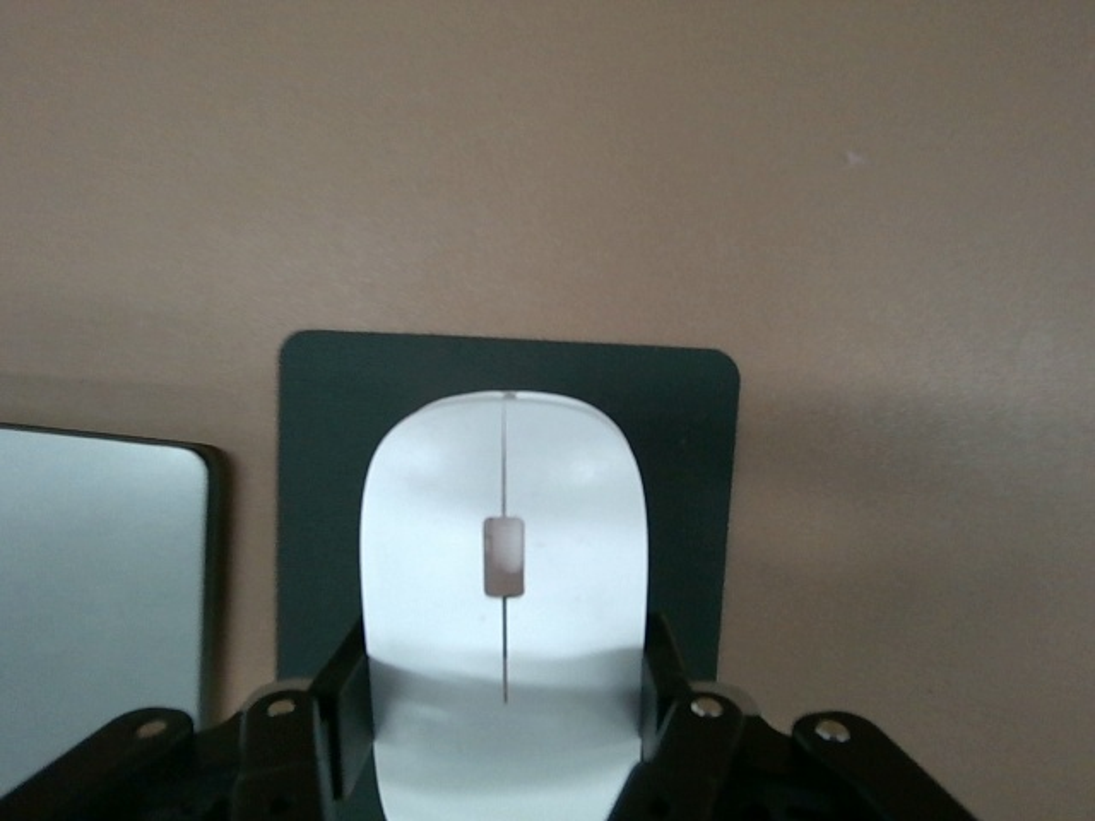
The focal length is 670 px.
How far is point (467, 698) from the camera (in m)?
0.130
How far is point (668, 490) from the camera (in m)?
0.236
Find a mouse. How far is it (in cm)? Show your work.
Location: (503, 503)
Opposite edges: (361, 605), (645, 605)
Size in pixels = 645 − 361 = 284 px
Actual size ≈ 5.5 cm
Distance from the camera = focal length × actual size ÷ size in pixels = 670 × 5.5 ÷ 284 = 13.0 cm
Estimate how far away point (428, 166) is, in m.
0.230
